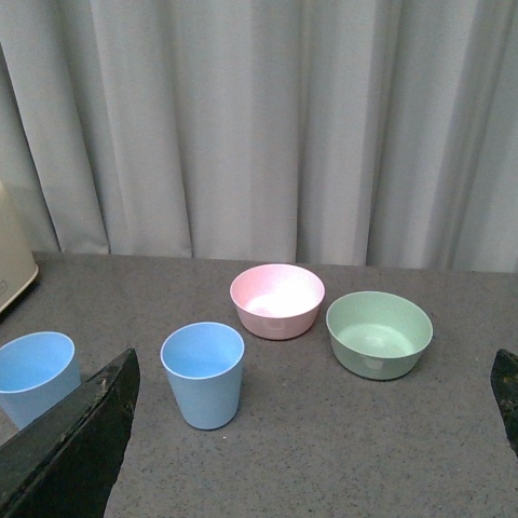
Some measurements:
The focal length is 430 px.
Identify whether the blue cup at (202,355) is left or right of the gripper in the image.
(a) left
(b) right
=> a
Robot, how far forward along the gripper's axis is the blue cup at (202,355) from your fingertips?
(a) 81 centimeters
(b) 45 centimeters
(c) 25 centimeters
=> c
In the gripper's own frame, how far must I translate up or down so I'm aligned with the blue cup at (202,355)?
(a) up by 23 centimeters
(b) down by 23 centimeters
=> b
